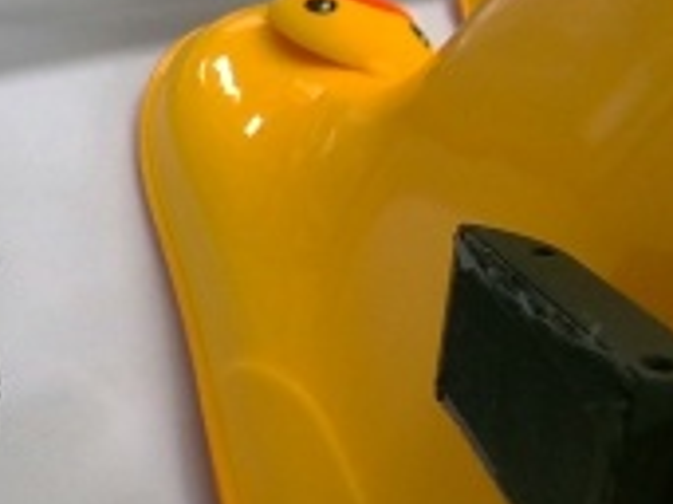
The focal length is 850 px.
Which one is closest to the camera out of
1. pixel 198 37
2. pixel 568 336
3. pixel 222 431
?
pixel 568 336

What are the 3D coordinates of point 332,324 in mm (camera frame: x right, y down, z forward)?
(-1, 15, 177)

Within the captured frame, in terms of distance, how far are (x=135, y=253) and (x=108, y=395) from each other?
0.141ft

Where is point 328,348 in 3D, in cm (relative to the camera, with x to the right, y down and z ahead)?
(-0.2, 2.0, 17.5)

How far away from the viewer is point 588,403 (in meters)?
0.085

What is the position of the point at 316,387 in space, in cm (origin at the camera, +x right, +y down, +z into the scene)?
(-0.4, 2.7, 17.2)

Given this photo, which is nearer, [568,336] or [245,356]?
[568,336]

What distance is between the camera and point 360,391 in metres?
0.166

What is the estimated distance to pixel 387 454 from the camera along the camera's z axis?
158 mm

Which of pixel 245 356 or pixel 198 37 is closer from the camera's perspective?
pixel 245 356

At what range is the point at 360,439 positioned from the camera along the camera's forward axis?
0.533ft

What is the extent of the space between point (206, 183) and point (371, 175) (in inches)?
1.67

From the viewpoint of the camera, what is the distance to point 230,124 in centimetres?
21.2

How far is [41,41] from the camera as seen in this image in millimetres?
244

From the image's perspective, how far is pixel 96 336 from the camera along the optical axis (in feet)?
0.620

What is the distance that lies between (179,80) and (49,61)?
0.142ft

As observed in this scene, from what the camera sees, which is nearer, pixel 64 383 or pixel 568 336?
pixel 568 336

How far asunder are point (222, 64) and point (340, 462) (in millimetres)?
112

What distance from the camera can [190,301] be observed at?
0.197m

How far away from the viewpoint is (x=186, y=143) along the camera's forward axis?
21.5cm

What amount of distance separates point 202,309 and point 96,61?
100mm

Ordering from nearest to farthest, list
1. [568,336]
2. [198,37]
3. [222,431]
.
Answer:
[568,336] → [222,431] → [198,37]

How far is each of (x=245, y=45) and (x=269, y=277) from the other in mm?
72
